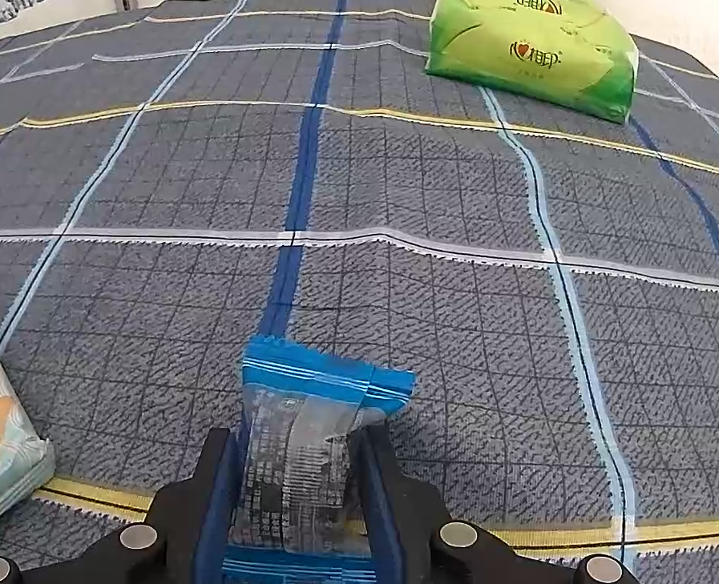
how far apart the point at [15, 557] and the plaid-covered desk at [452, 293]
16.3 centimetres.
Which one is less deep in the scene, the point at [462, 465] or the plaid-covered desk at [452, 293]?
The point at [462, 465].
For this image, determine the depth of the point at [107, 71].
31.9 centimetres.
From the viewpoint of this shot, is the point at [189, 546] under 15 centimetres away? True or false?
True.
